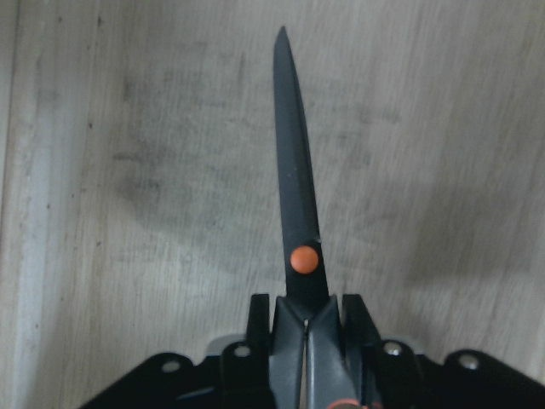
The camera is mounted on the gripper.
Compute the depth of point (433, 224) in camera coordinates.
0.172 m
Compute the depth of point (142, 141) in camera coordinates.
0.171 m
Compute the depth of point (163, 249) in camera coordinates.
0.176 m
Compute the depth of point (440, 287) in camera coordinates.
0.175 m
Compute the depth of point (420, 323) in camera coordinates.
0.177 m
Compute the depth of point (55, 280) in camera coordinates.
0.169 m
